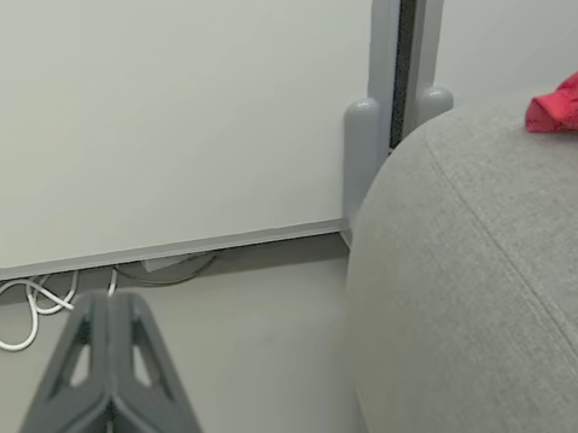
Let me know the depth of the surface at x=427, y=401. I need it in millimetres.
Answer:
361 millimetres
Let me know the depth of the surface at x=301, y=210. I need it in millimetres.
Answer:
824 millimetres
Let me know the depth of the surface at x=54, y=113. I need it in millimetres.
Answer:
674 millimetres
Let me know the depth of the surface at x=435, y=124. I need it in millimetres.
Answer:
486 millimetres
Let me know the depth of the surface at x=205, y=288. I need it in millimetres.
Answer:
855 millimetres
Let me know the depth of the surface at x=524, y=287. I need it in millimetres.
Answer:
320 millimetres
